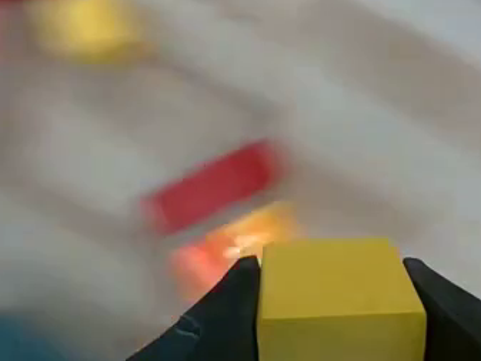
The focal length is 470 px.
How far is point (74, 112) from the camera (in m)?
0.272
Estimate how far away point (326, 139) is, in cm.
25.9
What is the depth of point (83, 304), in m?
0.278
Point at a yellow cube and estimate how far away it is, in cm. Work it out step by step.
Position in the image: (340, 337)
Endpoints: (259, 341), (424, 341)
Size in pixels = 424 - 259 = 165 px
Actual size ~ 3.0 cm
Depth = focal length * actual size / size in pixels = 470 * 3.0 / 165 = 8.5 cm
